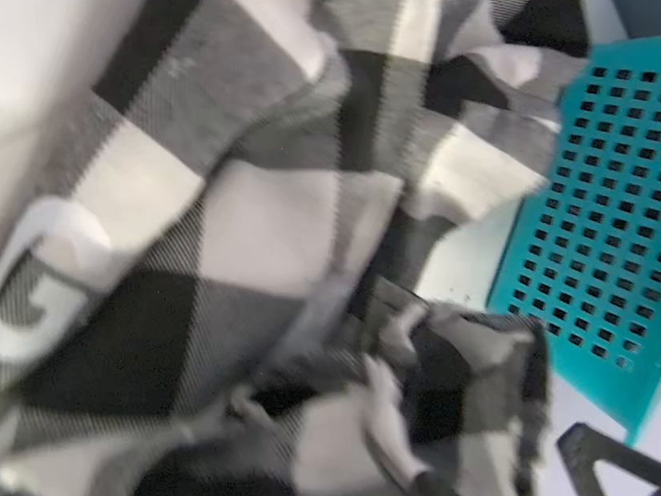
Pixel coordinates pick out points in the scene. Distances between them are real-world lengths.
The estimated distance from the spot at (655, 141) to the spot at (612, 68) is 0.051 m.
Measured from the camera, the spot at (612, 68) is 0.393 m away.
Relative to the camera, the spot at (102, 85) sits at a depth of 0.101 m.
Between the spot at (483, 288) and the spot at (655, 141), the one more in the foreground is the spot at (655, 141).
From the spot at (535, 82) to the spot at (102, 85) it is 0.183 m.
The camera is separated from the spot at (38, 6) by 0.101 m.
